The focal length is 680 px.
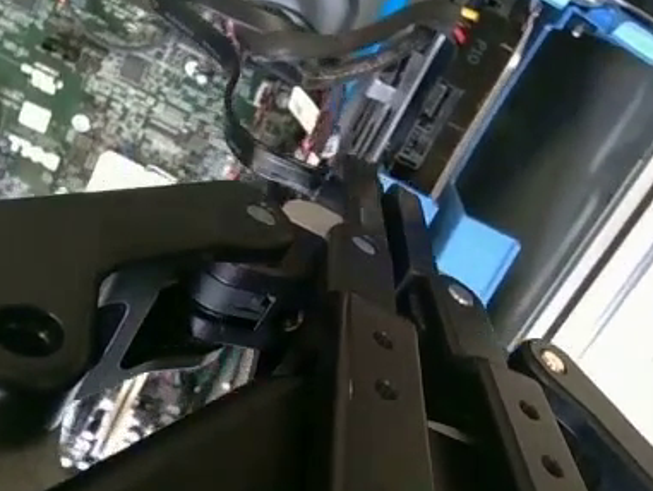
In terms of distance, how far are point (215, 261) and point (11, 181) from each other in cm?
30.3

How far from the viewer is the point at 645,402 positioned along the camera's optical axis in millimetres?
410

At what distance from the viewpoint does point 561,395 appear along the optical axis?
10.9cm

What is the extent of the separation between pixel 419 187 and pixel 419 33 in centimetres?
4.7

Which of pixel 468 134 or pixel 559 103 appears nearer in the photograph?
pixel 468 134

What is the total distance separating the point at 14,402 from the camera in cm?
6.7

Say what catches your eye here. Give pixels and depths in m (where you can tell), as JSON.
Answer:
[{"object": "black wire", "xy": [311, 45]}, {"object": "disk", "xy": [461, 107], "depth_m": 0.204}]

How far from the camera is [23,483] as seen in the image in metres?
0.068

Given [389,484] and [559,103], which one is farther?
[559,103]

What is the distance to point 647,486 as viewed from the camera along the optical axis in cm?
9.5

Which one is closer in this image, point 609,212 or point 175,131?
point 609,212

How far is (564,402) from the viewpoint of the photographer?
109 mm

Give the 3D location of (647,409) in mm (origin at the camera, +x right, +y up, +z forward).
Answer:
(197, -101, 411)

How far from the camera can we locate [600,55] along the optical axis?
0.855 feet

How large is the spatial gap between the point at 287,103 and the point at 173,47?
0.061 metres

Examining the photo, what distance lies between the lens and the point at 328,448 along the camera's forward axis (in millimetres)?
73

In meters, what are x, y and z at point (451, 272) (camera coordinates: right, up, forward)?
(0.041, -0.009, 0.220)

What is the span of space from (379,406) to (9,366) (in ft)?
0.134
